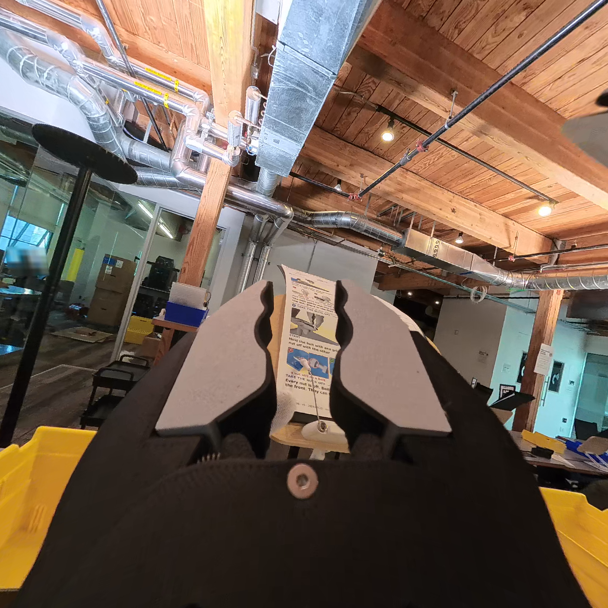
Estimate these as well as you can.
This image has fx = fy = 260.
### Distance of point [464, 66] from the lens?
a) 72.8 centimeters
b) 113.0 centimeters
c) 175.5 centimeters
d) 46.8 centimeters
c)

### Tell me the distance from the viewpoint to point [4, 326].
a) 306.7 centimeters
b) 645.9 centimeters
a)

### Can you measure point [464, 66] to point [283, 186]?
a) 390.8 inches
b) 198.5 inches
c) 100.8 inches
c)

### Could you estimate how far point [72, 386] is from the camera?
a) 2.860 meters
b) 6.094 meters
a)

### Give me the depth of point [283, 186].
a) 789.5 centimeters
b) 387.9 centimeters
b)

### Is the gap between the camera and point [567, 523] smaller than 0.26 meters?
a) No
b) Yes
a)

